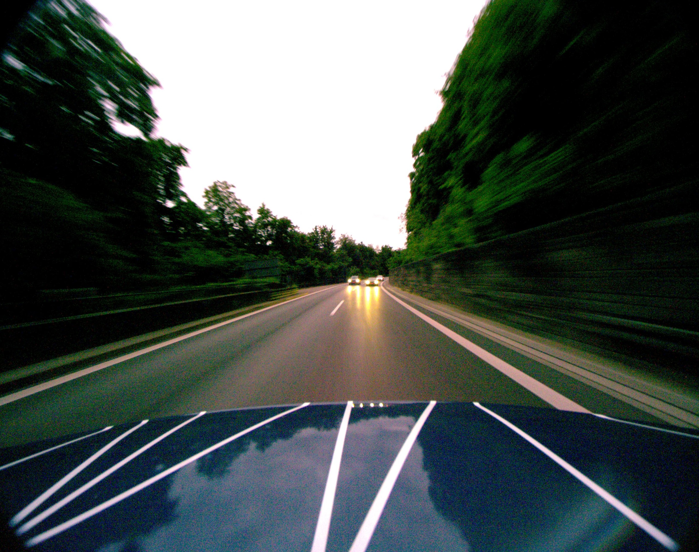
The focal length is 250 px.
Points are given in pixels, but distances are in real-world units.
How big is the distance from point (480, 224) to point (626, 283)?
10510 mm

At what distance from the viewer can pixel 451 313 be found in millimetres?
9999

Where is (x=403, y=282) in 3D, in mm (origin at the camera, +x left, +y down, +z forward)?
(-5183, 379, 24061)

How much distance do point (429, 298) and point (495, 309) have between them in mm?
7074

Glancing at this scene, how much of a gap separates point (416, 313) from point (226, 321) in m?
7.63

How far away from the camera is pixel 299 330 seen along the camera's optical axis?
7.83 metres

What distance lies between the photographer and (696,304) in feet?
9.65

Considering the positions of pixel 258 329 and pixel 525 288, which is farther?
pixel 258 329

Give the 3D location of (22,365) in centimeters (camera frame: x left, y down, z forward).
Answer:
(559, 148, 418)

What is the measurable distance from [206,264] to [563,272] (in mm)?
26878

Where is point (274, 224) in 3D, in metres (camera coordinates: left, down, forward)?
(20.42, -14.53, 65.53)

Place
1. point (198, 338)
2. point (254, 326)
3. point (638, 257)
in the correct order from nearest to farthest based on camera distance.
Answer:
1. point (638, 257)
2. point (198, 338)
3. point (254, 326)

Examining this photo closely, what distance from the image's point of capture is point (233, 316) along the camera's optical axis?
10.1m

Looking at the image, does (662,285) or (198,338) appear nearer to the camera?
(662,285)

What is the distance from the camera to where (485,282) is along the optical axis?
7896mm

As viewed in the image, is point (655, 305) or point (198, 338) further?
point (198, 338)

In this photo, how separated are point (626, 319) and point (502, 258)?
11.4 ft

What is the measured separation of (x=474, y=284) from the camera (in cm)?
866

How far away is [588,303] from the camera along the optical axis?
14.2 feet

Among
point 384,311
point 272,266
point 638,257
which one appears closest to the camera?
point 638,257

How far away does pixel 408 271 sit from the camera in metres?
21.5

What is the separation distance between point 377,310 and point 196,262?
68.5 ft

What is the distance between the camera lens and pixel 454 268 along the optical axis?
1051 centimetres
